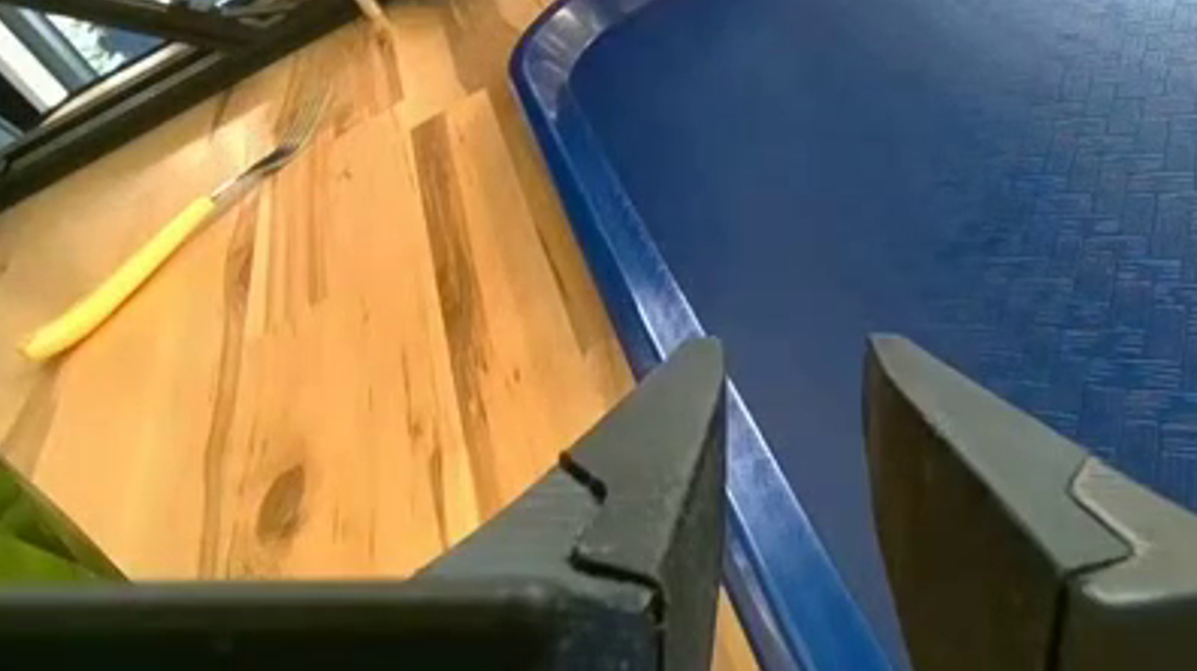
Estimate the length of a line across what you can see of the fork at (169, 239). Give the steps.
True span: about 20.5 cm
Opposite edges: (37, 359), (327, 98)
Apparent span = sqrt((327 - 37)^2 + (359 - 98)^2) = 390 px
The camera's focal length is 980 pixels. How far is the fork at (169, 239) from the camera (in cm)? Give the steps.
Distance from the camera = focal length * true span / apparent span = 980 * 20.5 / 390 = 51.5 cm
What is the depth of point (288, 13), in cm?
68.2
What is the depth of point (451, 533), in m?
0.28
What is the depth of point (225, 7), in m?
0.74
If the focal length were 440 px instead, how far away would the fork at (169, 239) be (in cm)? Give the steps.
Distance from the camera = focal length * true span / apparent span = 440 * 20.5 / 390 = 23.1 cm
